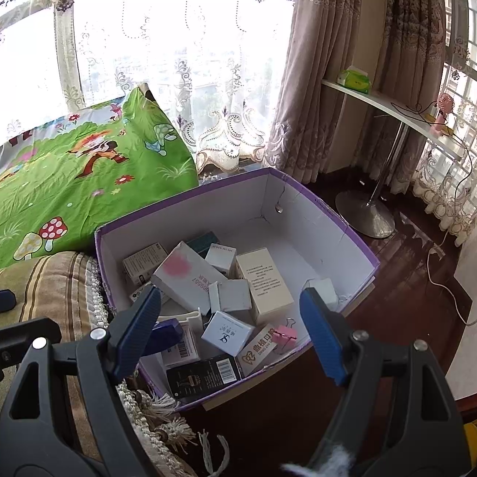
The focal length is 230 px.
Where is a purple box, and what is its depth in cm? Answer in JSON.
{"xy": [356, 239], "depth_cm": 27.3}
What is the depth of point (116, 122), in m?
0.561
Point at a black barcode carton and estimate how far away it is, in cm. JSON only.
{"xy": [205, 372], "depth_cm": 21.1}
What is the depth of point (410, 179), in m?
1.183
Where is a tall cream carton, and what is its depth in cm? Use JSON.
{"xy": [266, 283], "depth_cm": 29.3}
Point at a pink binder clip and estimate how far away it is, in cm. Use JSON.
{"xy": [284, 334], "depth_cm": 25.6}
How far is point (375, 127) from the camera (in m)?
1.172
